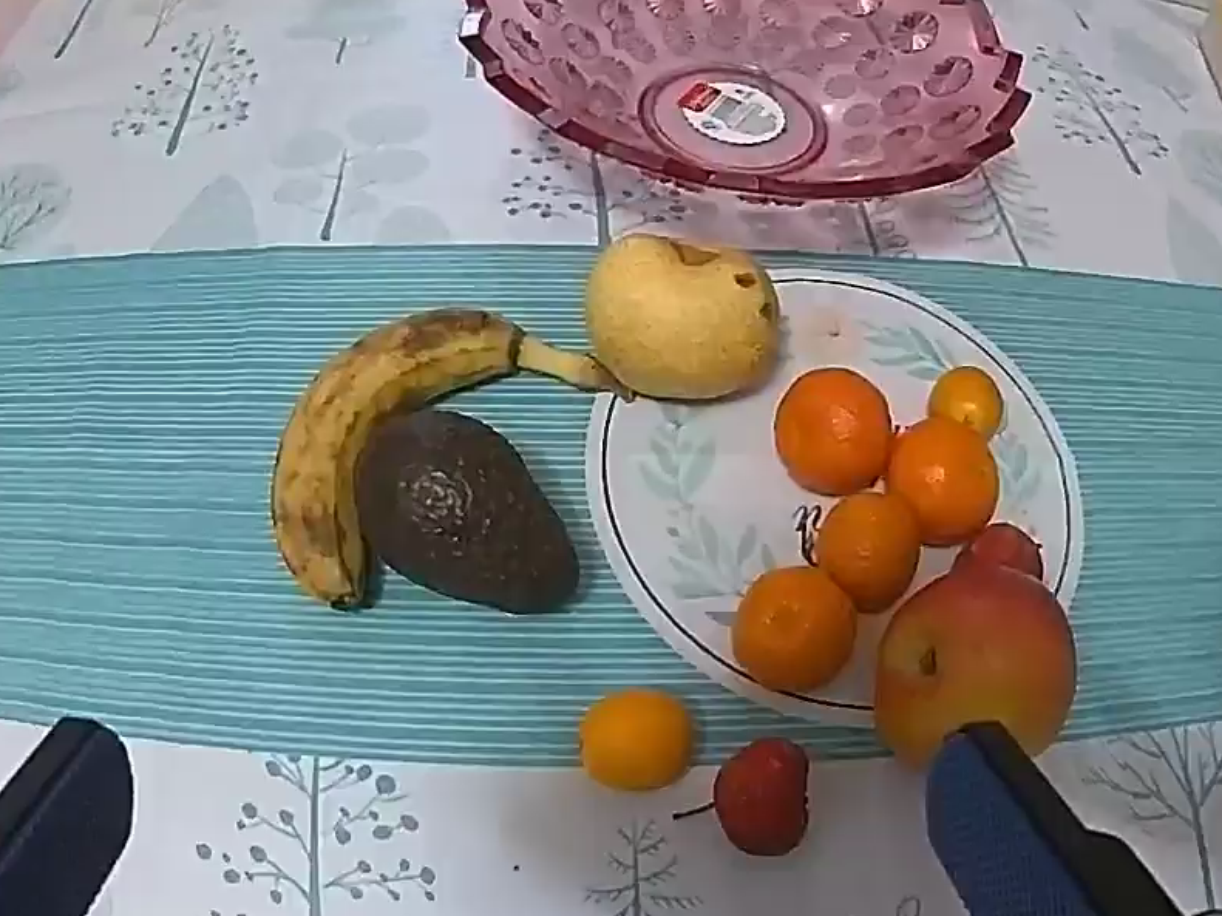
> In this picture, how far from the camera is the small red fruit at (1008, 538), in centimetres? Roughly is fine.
30 centimetres.
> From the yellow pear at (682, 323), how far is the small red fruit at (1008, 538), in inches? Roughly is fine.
5 inches.
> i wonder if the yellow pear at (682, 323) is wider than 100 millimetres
No.
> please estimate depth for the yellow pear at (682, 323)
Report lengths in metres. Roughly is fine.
0.33 metres.
